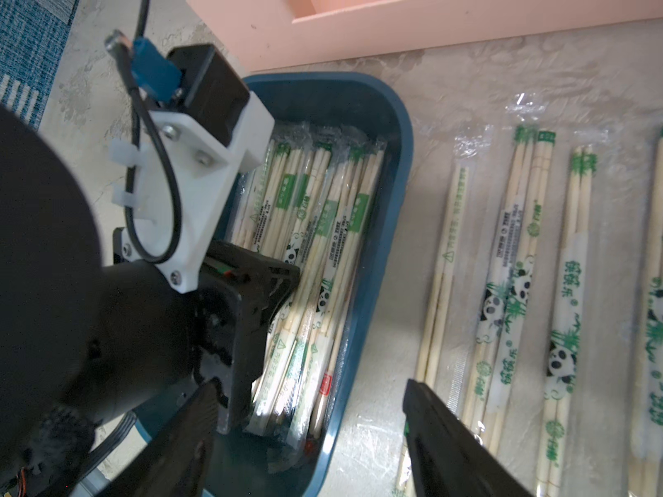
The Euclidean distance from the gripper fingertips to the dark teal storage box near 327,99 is 17.1cm.
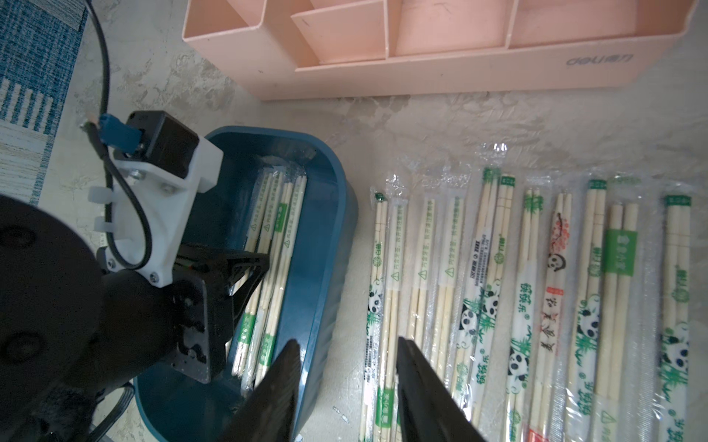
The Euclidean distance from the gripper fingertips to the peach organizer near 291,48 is 21.9cm.
